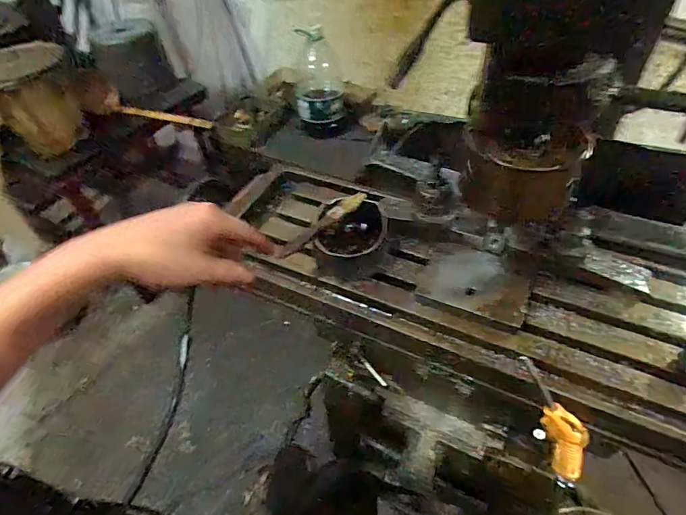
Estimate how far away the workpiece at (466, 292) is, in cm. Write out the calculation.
Opposite edges: (422, 270), (527, 304)
Physical size across the line of sight ≈ 14.1 cm
Apparent size = √((527 − 422)² + (304 − 270)²) = 110 px
Focal length ≈ 420 px
Depth = focal length × physical size ÷ apparent size = 420 × 14.1 ÷ 110 = 53.8 cm
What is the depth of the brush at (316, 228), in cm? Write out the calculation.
Opposite edges: (273, 257), (364, 193)
Physical size across the line of sight ≈ 15.5 cm
Apparent size = √((364 − 273)² + (257 − 193)²) = 111 px
Depth = focal length × physical size ÷ apparent size = 420 × 15.5 ÷ 111 = 58.6 cm
